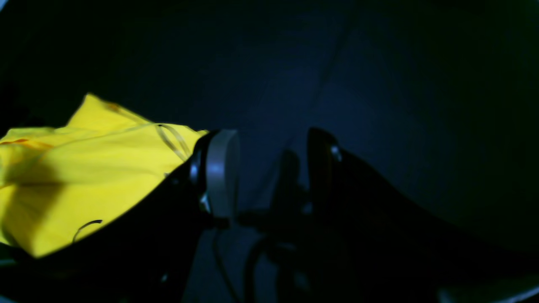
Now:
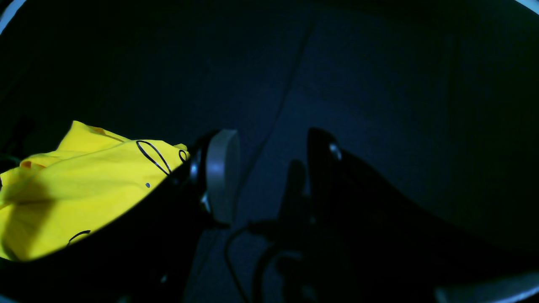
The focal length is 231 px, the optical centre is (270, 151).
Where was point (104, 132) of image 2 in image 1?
[120, 110]
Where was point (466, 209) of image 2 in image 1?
[520, 240]
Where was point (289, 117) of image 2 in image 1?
[329, 113]
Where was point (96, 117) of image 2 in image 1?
[113, 89]
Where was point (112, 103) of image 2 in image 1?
[130, 77]
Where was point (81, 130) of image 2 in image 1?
[95, 106]
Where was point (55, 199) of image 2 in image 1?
[64, 183]
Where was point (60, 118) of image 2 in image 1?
[73, 89]
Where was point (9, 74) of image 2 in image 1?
[19, 33]
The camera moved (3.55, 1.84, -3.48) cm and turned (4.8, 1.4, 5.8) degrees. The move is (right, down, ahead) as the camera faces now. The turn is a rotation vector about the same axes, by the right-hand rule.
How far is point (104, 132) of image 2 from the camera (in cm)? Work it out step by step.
In image 1: (120, 110)
Lens distortion: small
Without the rotation = (120, 110) rotated by (-4.8, -1.4, -5.8) degrees = (111, 145)
Disparity in y = 145 − 132 = 13 px
Pixels from centre = 145 − 151 = -6 px
Depth = (focal length × move down − pixels from centre × move ahead) / disparity = (231 × 1.84 − (-6) × (-3.48)) / 13 = (425.04 − 20.88) / 13 = 404.16 / 13 = 31.1 cm
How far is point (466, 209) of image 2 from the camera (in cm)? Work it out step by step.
In image 1: (520, 240)
Lens distortion: too large to triangulate
Estimated depth ≈ 27.6 cm
